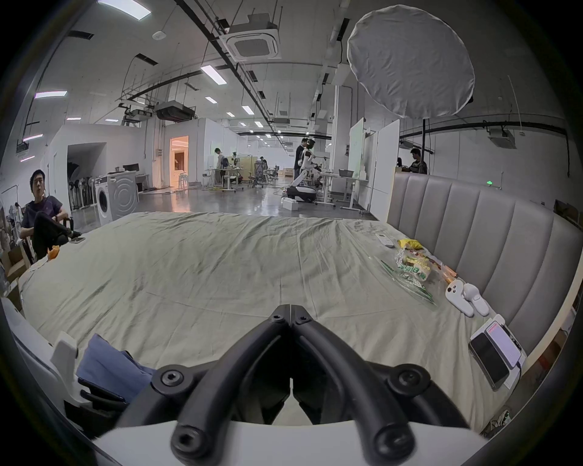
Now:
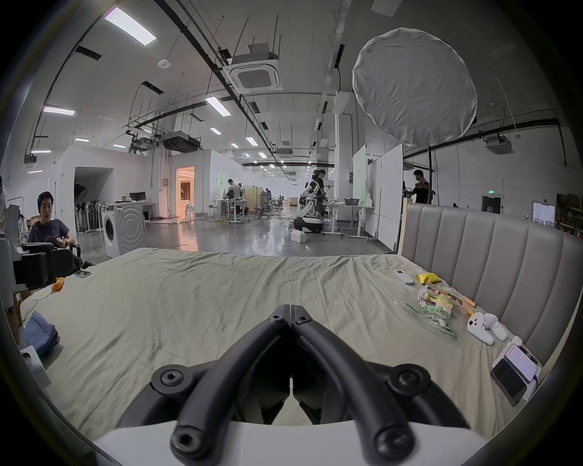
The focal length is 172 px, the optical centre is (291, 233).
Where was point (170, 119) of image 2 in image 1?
[164, 89]
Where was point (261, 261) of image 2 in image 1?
[246, 218]
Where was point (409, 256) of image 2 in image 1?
[394, 224]
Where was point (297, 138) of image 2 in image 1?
[295, 108]
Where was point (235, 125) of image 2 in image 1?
[231, 93]
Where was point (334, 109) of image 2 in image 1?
[334, 81]
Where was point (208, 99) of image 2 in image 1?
[203, 68]
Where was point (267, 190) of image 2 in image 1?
[262, 159]
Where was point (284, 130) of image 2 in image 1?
[282, 99]
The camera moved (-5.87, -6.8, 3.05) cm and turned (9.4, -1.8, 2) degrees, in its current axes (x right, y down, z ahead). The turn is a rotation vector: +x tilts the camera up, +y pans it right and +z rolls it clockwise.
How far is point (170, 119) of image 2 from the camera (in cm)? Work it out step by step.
Match in image 1: (164, 89)
Lens distortion: too large to triangulate
Depth ≈ 507.5 cm
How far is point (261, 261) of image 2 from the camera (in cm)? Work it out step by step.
Match in image 1: (246, 218)
Lens distortion: small
Without the rotation = (246, 218) rotated by (-9.4, 1.8, -2) degrees = (252, 248)
Disparity in y = 248 − 261 = -13 px
Pixels from centre = 248 − 233 = 15 px
Depth = (focal length × move down − pixels from centre × move ahead) / disparity = (172 × (-6.8) − 15 × 3.05) / (-13) = (-1169.6 − 45.75) / (-13) = -1215.35 / (-13) = 93.5 cm
